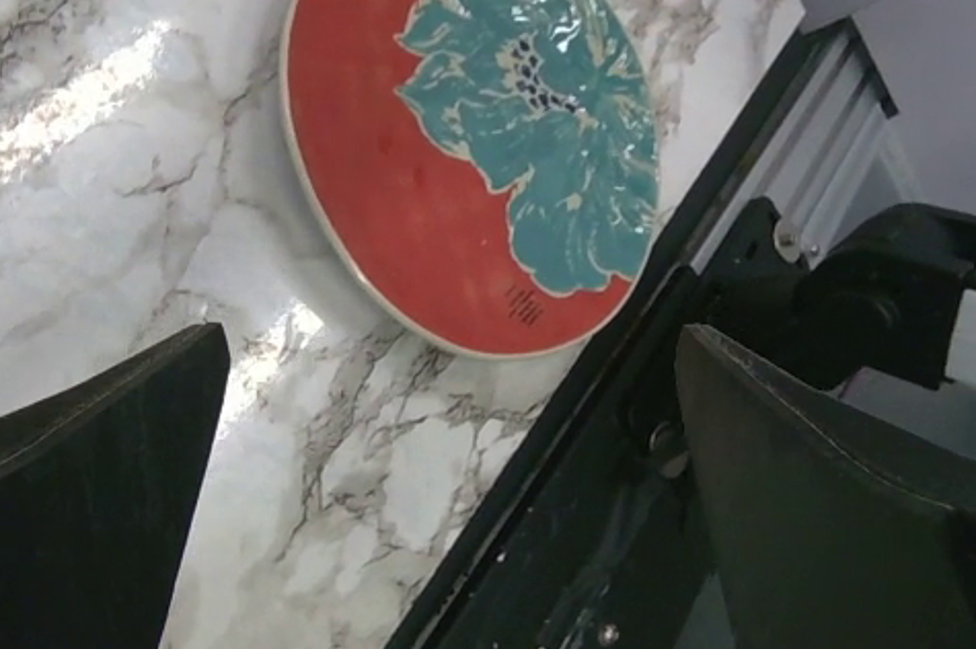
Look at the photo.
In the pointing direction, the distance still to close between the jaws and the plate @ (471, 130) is 8 inches.
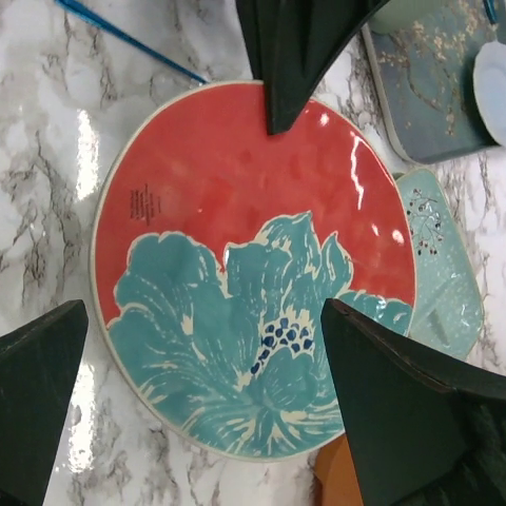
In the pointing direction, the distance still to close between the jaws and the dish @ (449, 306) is 7 inches.
